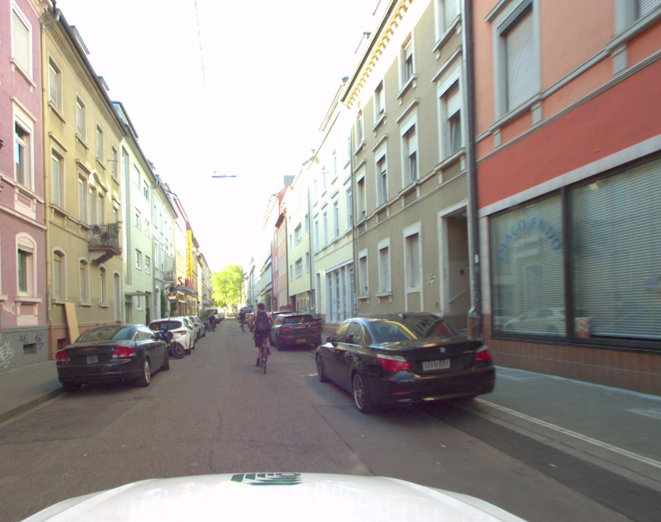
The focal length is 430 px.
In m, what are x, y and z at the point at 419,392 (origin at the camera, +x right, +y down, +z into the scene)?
(1.13, 1.73, 5.72)

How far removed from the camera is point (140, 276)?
27.2 meters

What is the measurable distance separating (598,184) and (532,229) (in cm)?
157

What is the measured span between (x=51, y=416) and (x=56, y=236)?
31.8 feet

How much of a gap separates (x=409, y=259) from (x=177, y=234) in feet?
127

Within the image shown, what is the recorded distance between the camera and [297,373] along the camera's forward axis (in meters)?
10.3

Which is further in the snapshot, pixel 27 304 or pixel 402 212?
pixel 402 212

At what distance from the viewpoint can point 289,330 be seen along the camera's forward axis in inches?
646

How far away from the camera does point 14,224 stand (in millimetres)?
10900

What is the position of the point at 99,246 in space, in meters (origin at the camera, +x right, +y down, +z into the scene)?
(-9.92, -0.66, 17.02)

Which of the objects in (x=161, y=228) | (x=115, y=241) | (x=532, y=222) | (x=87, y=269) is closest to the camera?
(x=532, y=222)

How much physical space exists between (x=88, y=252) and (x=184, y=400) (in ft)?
42.6

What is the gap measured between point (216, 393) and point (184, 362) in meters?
5.61

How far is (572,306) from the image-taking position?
321 inches

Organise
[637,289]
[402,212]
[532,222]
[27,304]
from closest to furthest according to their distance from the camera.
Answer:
[637,289], [532,222], [27,304], [402,212]

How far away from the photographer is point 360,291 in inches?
777

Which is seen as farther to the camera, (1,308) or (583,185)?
(1,308)

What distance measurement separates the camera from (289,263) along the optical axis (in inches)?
1583

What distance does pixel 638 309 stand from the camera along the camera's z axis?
711cm

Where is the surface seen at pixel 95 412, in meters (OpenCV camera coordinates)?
(-3.77, 2.39, 6.10)

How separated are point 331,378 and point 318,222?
827 inches

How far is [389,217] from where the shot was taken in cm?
1641

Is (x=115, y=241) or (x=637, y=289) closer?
(x=637, y=289)
